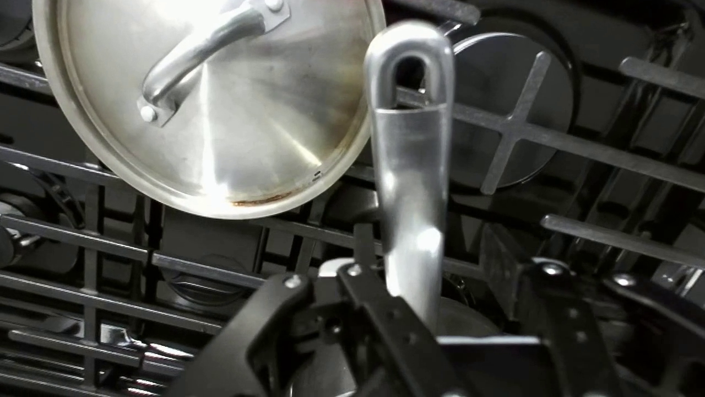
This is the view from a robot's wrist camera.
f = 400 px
From where this photo was taken, how far away is the point at (669, 35)? Measure in metres. Just the number. -> 0.256
Depth estimate for the point at (156, 85), please. Measure in metres. Just the number. -> 0.188
Where along the depth axis is the point at (201, 33), counting from the camera? Measure in metres. Just the number. -> 0.182
